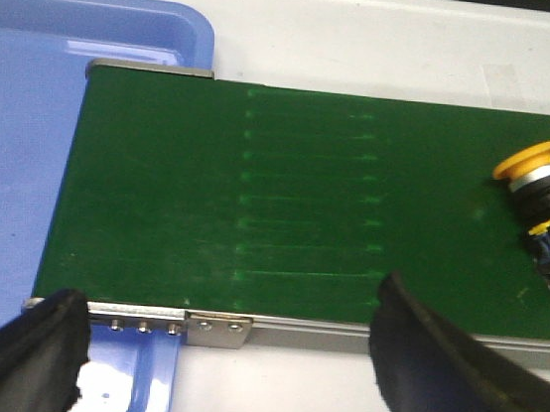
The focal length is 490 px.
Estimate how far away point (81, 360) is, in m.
0.110
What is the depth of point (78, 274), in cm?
24.6
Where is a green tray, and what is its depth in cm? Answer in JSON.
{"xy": [214, 195], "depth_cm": 27.3}
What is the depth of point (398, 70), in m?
0.412
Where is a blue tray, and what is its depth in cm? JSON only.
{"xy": [3, 59], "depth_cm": 37.9}
